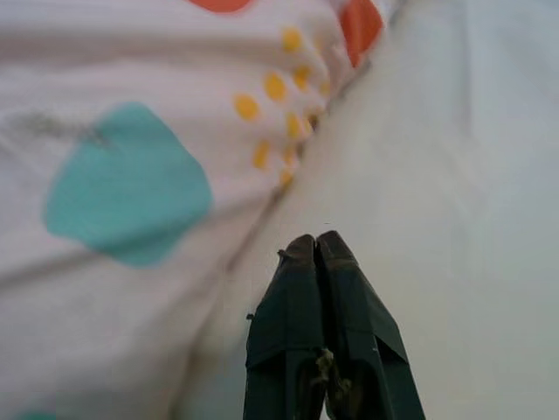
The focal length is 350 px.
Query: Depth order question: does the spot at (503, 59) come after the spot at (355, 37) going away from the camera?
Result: yes
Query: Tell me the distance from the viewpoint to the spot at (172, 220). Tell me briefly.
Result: The depth is 11.7 cm.
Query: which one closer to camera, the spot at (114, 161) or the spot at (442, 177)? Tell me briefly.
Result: the spot at (114, 161)
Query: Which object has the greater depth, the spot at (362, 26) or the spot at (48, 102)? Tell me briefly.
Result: The spot at (362, 26), I'd say.
